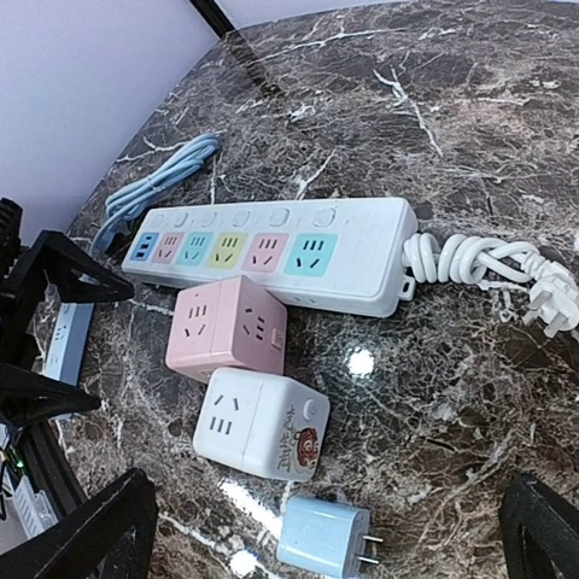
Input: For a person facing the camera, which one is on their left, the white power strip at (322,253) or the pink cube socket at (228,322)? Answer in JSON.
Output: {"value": "the white power strip"}
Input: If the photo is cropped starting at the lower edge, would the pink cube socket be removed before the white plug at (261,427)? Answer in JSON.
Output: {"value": "no"}
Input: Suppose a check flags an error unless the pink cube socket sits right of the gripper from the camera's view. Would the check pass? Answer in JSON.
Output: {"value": "no"}
